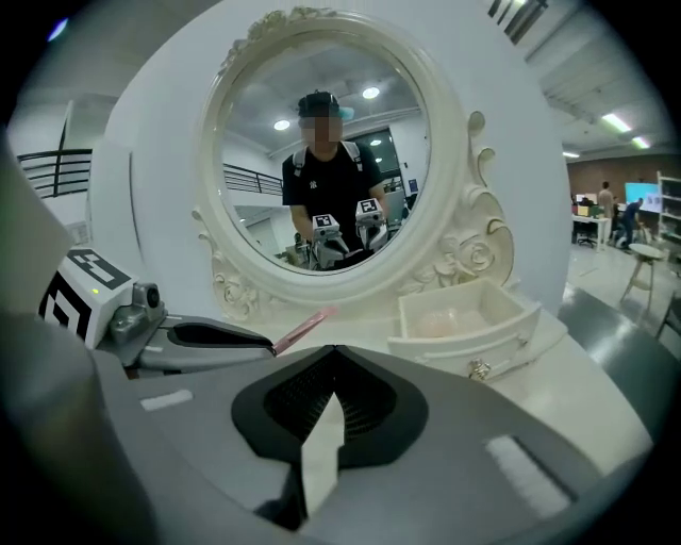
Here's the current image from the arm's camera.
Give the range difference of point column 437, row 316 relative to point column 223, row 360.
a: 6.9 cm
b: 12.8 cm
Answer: b
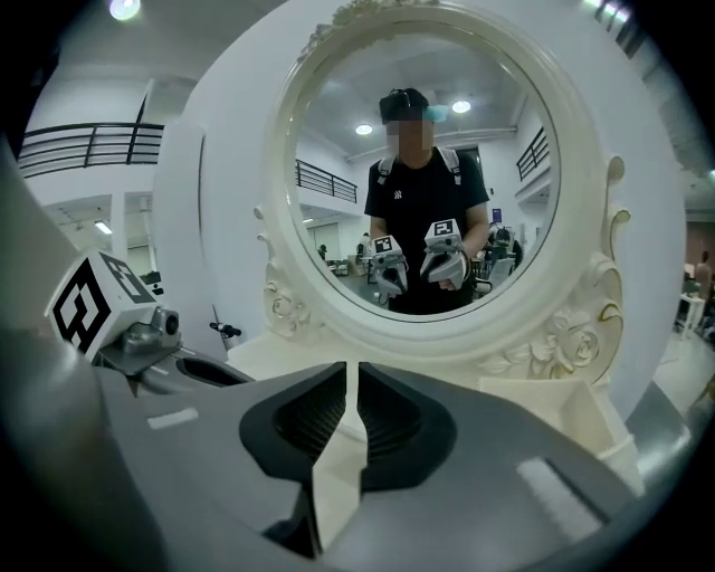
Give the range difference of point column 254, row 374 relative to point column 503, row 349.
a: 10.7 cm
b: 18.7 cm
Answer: a
